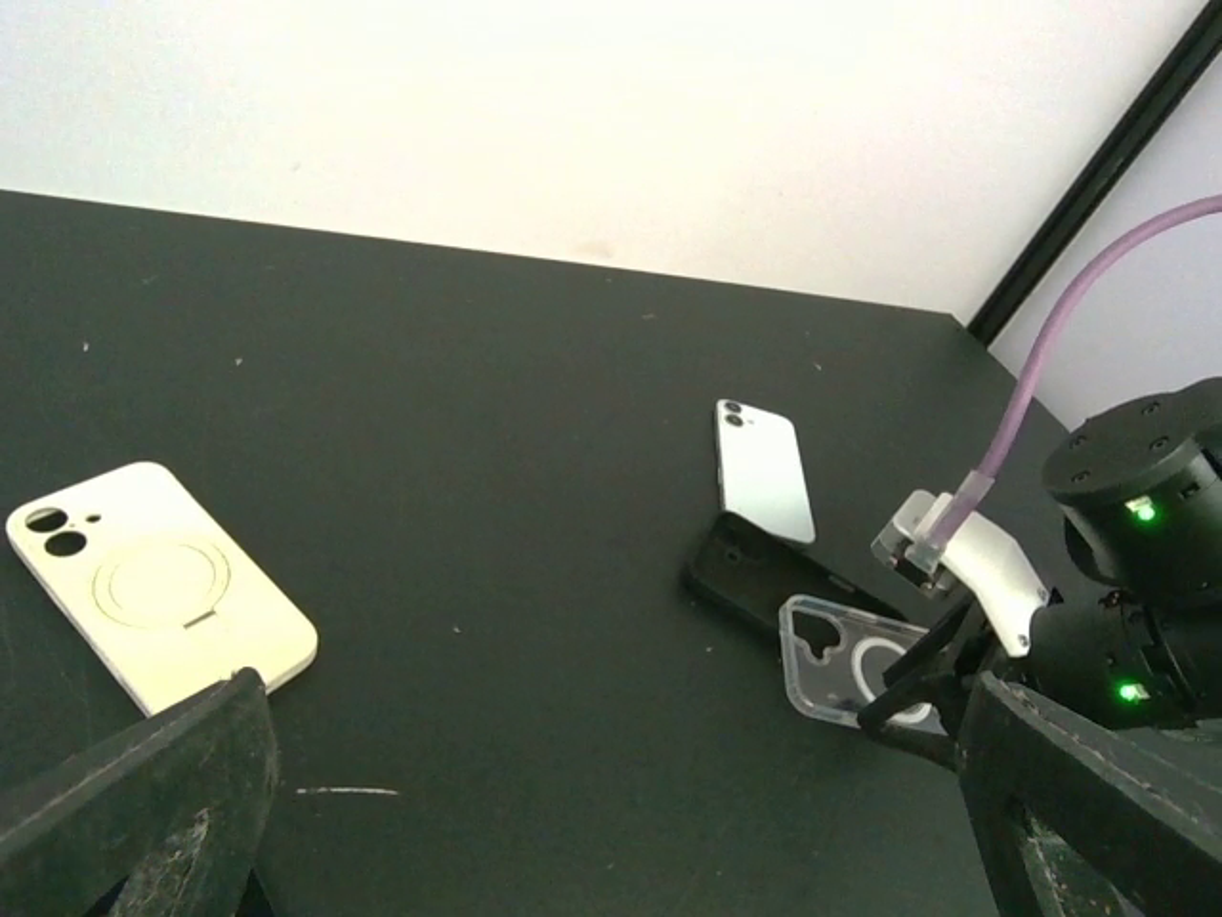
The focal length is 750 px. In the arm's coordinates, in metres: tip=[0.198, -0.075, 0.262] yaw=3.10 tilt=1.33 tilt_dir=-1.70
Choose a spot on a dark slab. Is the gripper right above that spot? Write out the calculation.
Dark slab: pixel (745, 570)
Where the gripper would land: below the picture
Gap right in the picture ≈ 0.169 m
Gap up in the picture ≈ 0.279 m
Picture right, in the arm's axes = (cos(yaw), sin(yaw)) = (cos(3.10), sin(3.10)) = (-0.999, 0.042)
Picture up, in the arm's axes = (-sin(yaw), cos(yaw)) = (-0.042, -0.999)
Move = gap right × picture right + gap up × picture up = 0.169 × (-0.999, 0.042) + 0.279 × (-0.042, -0.999) = (-0.181, -0.272) m
Goal = tip + move = (0.198, -0.075) + (-0.181, -0.272) = (0.017, -0.347) m
Length of the move = √((-0.181)² + (-0.272)²) = 0.327 m
Lined up (within 0.02 m)? 0.327 ≥ 0.02, so no
